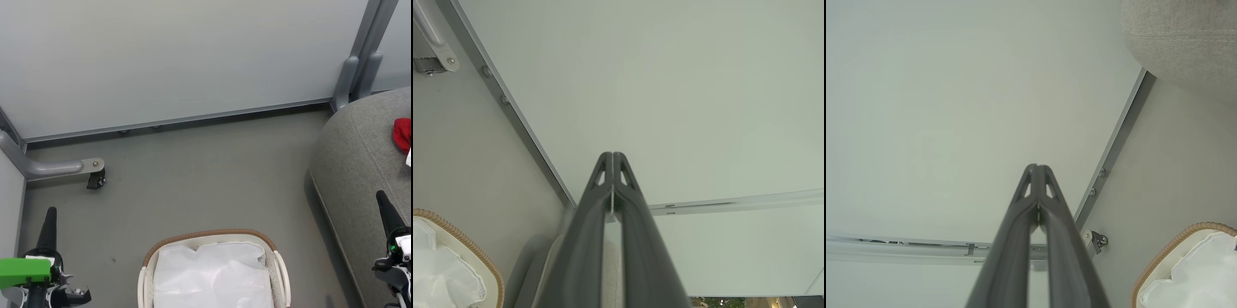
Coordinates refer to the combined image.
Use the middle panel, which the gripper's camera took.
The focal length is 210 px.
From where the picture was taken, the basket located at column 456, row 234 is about 0.329 m away.
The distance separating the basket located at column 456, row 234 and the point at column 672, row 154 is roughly 0.584 m.
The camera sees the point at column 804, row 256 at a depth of 0.969 m.
